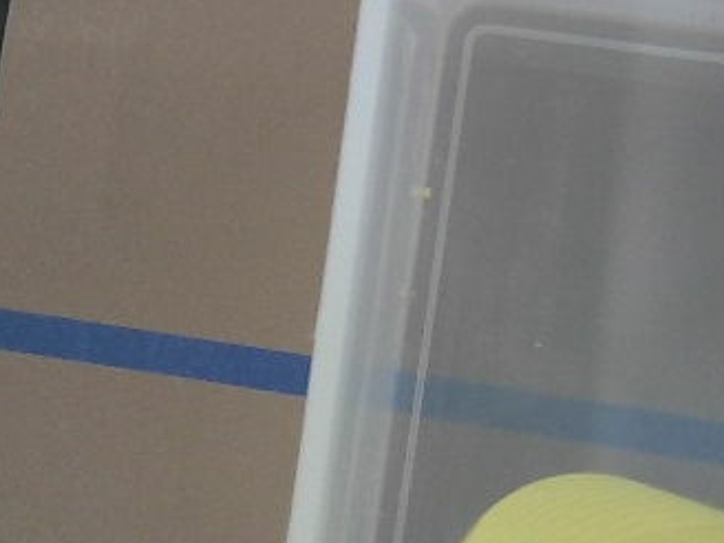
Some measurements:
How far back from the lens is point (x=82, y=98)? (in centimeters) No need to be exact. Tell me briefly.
The z-distance from the camera to point (x=82, y=98) is 26 cm.
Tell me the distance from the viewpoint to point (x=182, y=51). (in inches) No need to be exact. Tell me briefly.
Point (x=182, y=51) lies at roughly 10 in from the camera.
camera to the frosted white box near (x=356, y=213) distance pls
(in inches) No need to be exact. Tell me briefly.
The frosted white box near (x=356, y=213) has a depth from the camera of 6 in.
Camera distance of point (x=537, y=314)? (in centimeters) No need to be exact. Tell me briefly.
Point (x=537, y=314) sits 25 cm from the camera.
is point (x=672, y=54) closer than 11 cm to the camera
no
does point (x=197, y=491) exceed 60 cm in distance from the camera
no
